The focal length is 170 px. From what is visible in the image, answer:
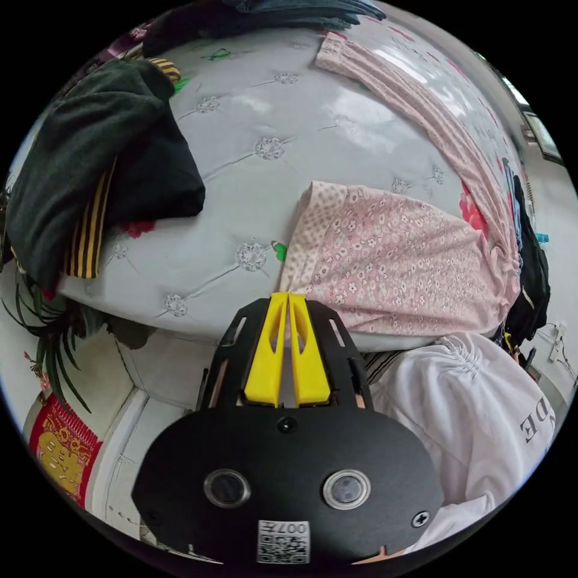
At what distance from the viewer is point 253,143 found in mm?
151

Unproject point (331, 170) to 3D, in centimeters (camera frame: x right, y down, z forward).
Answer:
(5.0, -15.5, 17.6)

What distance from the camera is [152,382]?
115.2cm

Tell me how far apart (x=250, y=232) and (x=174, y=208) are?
3.59 inches

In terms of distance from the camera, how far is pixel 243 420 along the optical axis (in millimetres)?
47

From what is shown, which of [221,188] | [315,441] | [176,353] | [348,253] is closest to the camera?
[315,441]

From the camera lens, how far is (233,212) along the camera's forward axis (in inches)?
6.81

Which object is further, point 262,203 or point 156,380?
point 156,380

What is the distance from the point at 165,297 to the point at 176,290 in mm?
21

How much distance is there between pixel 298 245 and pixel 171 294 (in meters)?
0.168

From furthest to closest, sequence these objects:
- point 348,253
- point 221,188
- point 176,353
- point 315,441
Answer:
point 176,353, point 348,253, point 221,188, point 315,441

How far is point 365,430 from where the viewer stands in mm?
43

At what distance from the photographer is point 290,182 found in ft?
0.571

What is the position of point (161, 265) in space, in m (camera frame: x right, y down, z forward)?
(-0.159, -0.035, 0.170)

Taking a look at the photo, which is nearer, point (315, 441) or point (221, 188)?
point (315, 441)

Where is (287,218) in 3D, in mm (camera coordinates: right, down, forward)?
(-5, -88, 187)

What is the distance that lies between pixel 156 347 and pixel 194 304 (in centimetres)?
137.3

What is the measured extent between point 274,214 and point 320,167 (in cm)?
8.5

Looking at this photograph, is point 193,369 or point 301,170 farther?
point 193,369

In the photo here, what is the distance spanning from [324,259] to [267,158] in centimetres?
14.2

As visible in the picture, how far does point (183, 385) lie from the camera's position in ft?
3.968

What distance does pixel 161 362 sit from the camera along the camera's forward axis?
111.5 cm

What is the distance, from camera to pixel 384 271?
0.714 ft
